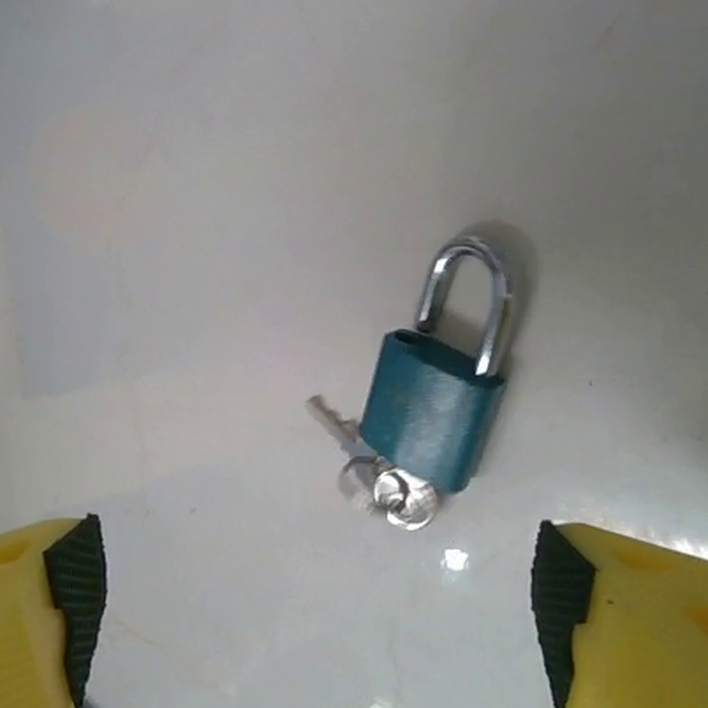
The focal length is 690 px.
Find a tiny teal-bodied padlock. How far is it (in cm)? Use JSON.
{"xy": [432, 395], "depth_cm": 13.2}
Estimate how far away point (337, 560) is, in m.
0.174
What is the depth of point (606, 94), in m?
0.109
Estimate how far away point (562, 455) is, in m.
0.123
